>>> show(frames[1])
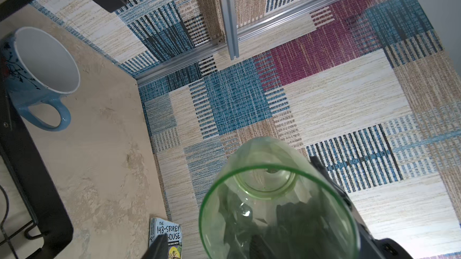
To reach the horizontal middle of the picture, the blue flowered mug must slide right.
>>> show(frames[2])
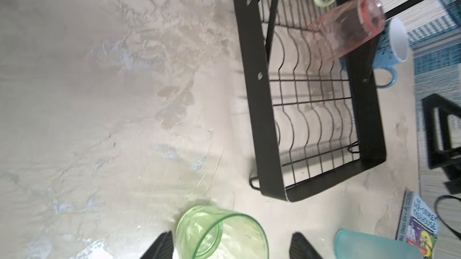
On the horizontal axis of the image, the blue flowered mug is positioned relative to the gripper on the right.
